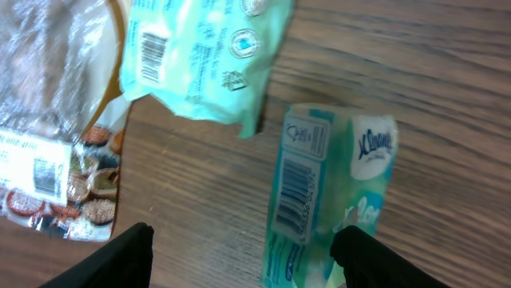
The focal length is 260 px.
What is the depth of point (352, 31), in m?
0.123
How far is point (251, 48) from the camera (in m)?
0.113
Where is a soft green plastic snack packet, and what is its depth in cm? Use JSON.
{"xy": [201, 47], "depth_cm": 11.7}
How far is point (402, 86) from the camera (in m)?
0.121
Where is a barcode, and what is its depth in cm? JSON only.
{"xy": [153, 42], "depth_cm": 12.4}
